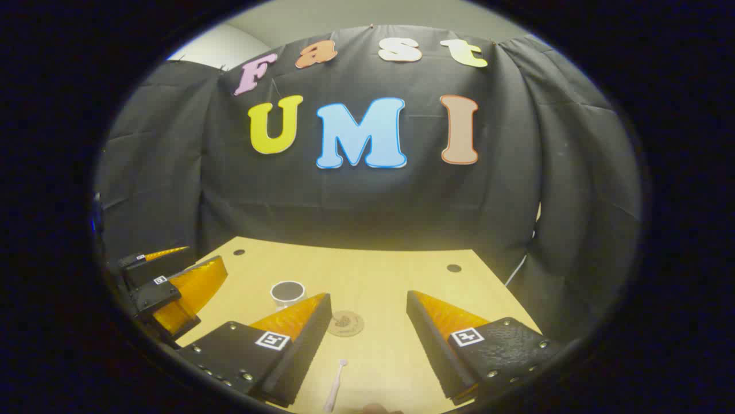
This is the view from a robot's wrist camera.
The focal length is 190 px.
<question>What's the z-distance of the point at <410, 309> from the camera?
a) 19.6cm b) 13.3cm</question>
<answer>b)</answer>
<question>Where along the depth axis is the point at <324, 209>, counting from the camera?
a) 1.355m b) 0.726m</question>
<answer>b)</answer>
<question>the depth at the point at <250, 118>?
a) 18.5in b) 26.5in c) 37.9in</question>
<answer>b)</answer>
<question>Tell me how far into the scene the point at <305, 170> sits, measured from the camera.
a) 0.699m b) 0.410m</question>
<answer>a)</answer>
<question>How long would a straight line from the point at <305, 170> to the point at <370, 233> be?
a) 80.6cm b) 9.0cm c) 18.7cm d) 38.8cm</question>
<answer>d)</answer>
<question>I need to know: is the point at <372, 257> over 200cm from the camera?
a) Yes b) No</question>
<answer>b)</answer>
